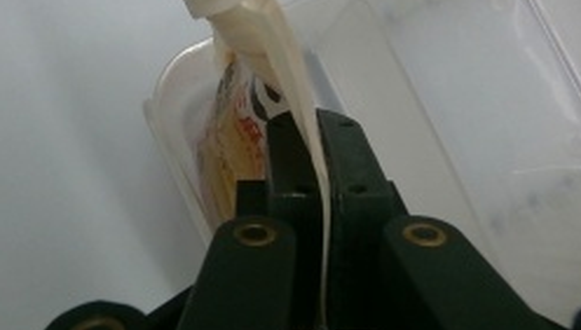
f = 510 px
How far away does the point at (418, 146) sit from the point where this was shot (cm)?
25.6cm

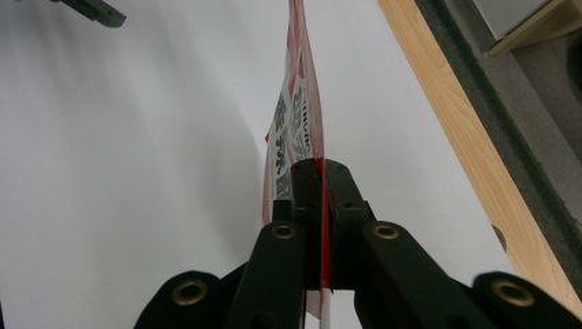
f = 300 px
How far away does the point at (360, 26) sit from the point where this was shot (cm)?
41.4cm

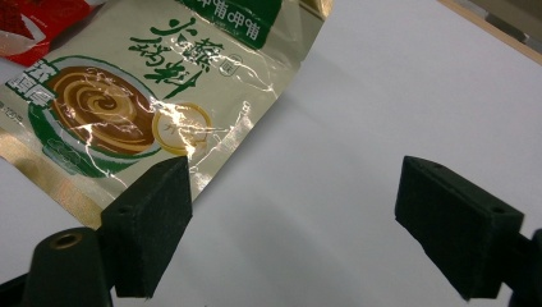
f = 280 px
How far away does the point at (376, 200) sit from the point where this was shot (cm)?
16.3cm

